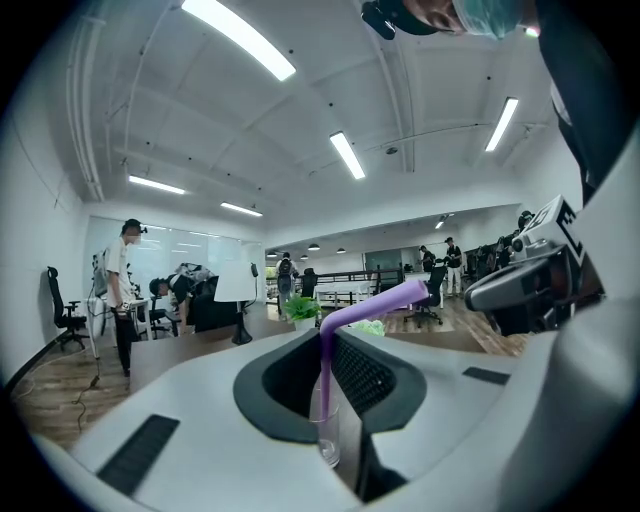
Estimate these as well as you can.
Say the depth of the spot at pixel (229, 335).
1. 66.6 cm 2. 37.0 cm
1
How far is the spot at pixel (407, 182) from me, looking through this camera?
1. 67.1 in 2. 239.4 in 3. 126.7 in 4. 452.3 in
3
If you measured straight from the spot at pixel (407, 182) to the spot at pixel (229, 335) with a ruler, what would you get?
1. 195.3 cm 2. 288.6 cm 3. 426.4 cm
3
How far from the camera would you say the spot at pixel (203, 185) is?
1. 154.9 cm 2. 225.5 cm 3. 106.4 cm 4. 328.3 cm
4
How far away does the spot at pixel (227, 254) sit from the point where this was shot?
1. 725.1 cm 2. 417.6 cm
2
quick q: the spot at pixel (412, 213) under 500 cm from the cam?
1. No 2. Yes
2
